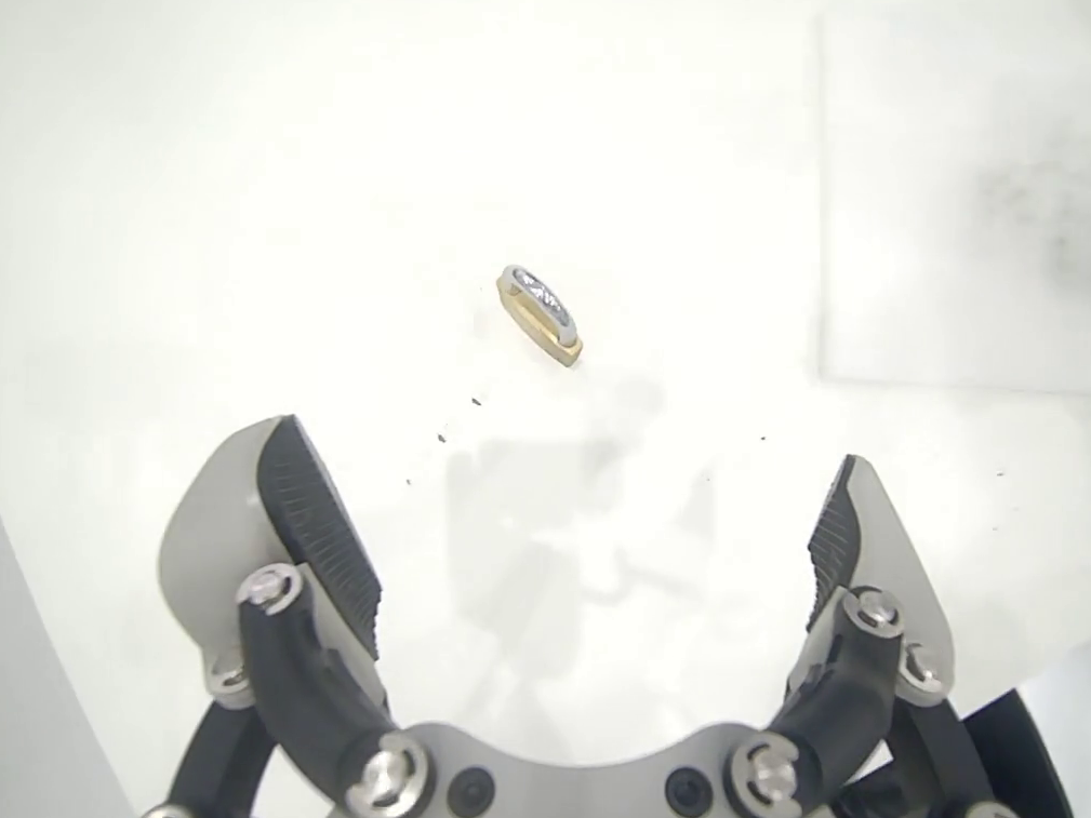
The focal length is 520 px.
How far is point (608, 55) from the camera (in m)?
0.26
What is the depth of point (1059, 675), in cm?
28.5
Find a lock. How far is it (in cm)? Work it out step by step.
Location: (540, 317)
Opposite edges: (500, 274), (580, 354)
Apparent span = sqrt((580 - 500)**2 + (354 - 274)**2) = 113 px
Real span ~ 5.0 cm
Depth = focal length * real span / apparent span = 520 * 5.0 / 113 = 23.0 cm
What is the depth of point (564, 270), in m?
0.26
